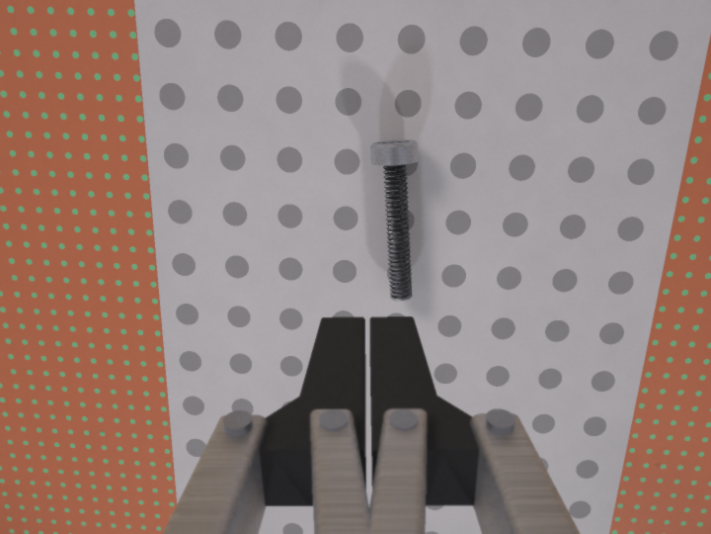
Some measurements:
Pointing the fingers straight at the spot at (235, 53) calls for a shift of 2.1 inches to the left and 2.0 inches up.
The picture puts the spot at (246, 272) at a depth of 10.3 inches.
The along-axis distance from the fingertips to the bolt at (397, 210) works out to 4.5 inches.
